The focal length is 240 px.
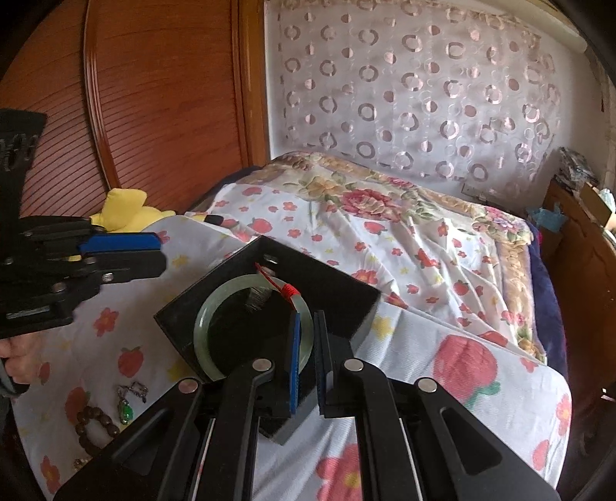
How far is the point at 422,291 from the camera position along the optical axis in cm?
56.2

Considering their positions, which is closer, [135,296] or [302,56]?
[135,296]

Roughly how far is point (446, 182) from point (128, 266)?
1.979 meters

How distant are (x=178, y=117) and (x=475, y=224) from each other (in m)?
1.299

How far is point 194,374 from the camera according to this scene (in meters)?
0.174

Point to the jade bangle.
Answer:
(204,335)

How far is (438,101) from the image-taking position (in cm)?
120.2

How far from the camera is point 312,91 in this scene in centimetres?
158.1

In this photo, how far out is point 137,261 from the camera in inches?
4.35

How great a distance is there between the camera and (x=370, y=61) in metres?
1.229

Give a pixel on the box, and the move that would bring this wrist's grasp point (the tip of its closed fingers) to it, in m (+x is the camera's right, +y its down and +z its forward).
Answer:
[347,297], offset (0.031, -0.007, 0.057)

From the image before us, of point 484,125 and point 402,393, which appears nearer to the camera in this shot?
point 402,393

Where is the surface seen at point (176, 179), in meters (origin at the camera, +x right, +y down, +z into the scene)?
(-0.532, -0.329, 0.828)

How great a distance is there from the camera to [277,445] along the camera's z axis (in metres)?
0.133

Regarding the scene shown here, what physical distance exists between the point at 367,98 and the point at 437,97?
1.742ft

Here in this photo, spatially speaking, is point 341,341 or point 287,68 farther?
point 287,68

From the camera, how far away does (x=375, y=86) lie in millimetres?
1346

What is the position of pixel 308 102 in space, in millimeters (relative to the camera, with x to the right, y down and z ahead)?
(10, -1312, 1662)

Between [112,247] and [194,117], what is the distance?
94.2cm
